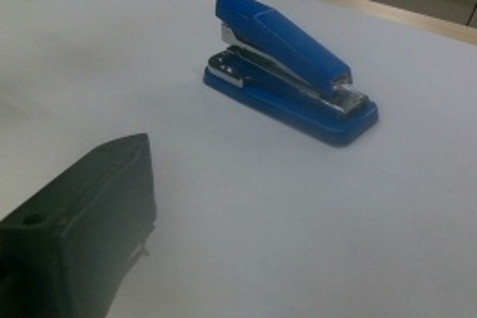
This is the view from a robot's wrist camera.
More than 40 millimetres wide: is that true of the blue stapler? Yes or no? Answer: Yes.
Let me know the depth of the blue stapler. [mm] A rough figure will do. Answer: I'd say 275 millimetres.
